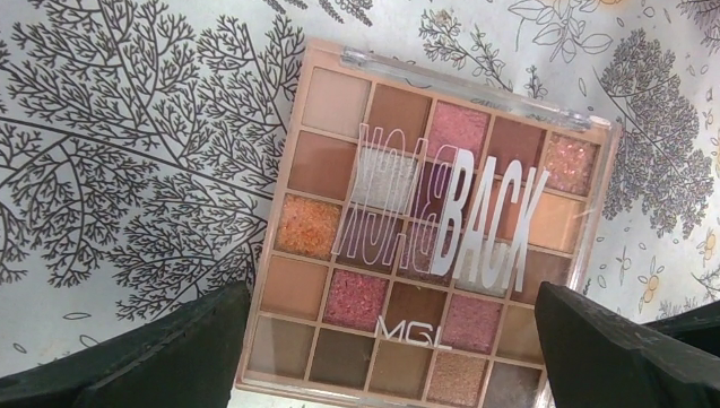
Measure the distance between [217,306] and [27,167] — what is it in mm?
58

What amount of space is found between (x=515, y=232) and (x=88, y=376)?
11.9 cm

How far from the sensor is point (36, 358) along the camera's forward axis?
13.3 centimetres

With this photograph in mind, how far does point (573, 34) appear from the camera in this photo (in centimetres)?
20.4

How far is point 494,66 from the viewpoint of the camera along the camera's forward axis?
18.7 centimetres

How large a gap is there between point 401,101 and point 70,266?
0.332 ft

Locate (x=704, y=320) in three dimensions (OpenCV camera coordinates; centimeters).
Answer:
(11.0, 3.7, 14.2)

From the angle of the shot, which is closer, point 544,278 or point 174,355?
point 174,355

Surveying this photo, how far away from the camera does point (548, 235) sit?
15.3cm

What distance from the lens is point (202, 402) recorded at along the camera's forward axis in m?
0.11

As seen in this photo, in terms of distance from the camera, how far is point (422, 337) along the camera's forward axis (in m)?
0.15

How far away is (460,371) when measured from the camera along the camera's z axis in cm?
15.3

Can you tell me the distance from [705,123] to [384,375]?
0.785 feet

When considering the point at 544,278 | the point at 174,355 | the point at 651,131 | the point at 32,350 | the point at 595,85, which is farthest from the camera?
the point at 651,131

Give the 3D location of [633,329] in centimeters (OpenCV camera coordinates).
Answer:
(5.8, 2.7, 9.7)

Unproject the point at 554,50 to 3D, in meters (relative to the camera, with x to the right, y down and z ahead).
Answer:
(0.081, -0.064, 0.200)

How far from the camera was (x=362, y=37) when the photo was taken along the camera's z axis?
0.529 feet

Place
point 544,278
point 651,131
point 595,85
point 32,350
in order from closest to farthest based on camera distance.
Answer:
point 32,350 → point 544,278 → point 595,85 → point 651,131

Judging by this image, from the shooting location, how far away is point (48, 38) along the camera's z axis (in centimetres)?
12.6

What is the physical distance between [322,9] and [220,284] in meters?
0.09

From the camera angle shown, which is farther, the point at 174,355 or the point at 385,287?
the point at 385,287

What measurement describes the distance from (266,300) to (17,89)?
8.0 centimetres
